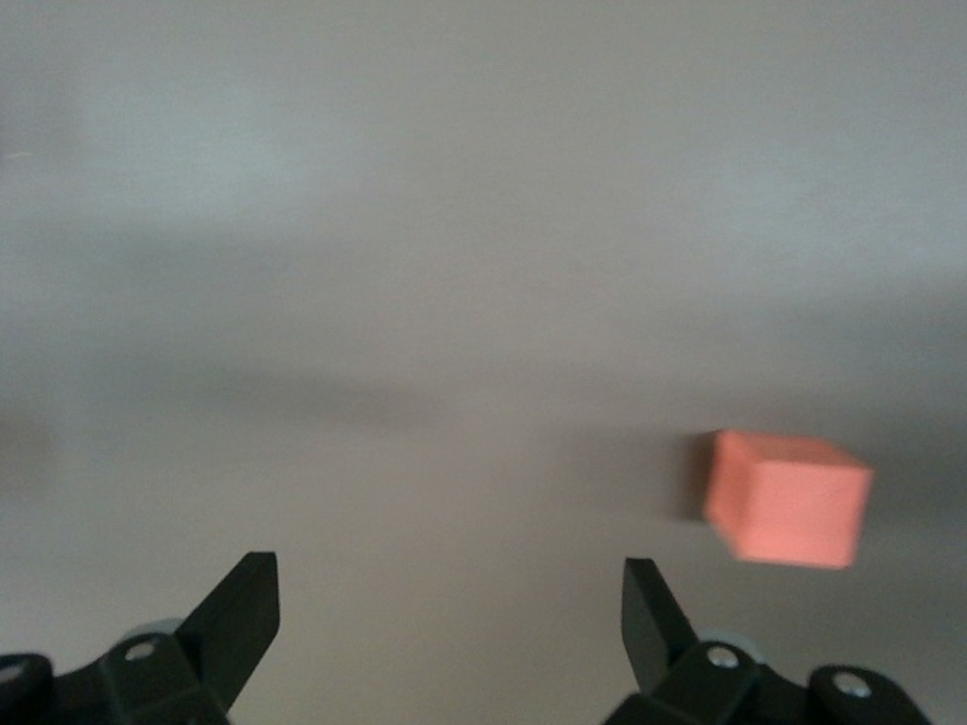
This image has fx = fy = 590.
Determine the physical width of the small matte pinkish-red foam-like cube.
=> Approx. 8.6 centimetres
Estimate the camera's range to the small matte pinkish-red foam-like cube.
=> Approx. 31.9 centimetres
